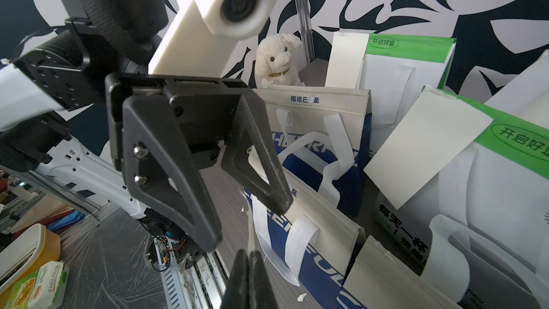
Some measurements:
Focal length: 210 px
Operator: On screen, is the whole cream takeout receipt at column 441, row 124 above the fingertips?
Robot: yes
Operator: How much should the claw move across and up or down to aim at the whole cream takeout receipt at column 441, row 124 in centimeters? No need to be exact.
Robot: right by 21 and up by 0
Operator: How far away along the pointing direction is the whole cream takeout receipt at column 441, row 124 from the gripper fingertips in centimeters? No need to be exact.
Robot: 16
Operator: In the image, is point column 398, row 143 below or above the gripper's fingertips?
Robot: above
